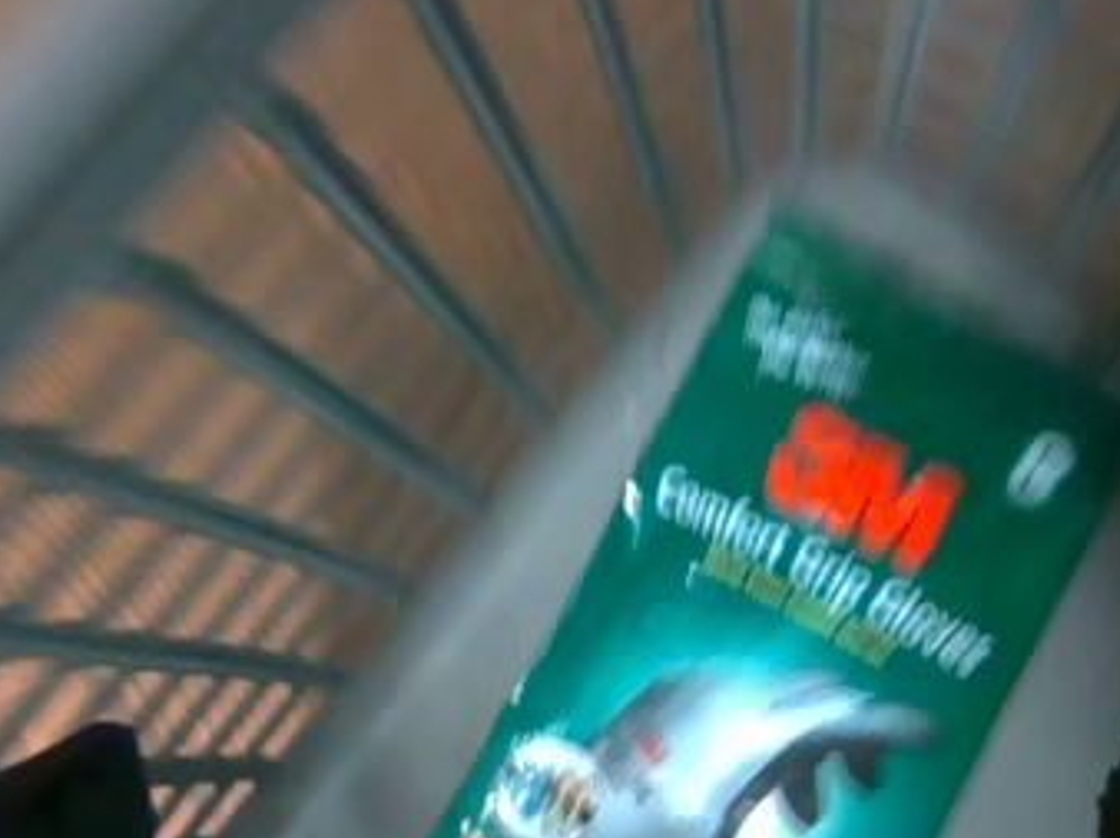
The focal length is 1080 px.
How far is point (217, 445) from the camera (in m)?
0.22
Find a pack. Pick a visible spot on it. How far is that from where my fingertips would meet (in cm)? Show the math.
Where the fingertips would meet: at (607, 786), depth ≈ 9.5 cm
Pack: at (687, 833), depth ≈ 32.9 cm
Forward = object depth - fingertip depth = 32.9 - 9.5 = 23.4 cm
Right of the fingertips ≈ 2.2 cm
Down from the fingertips ≈ 9.7 cm
Straight-line distance = √(forward² + right² + down²) = √(23.4² + 2.2² + 9.7²) = 25.4 cm
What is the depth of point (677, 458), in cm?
36.4
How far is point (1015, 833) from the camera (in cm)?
33.5
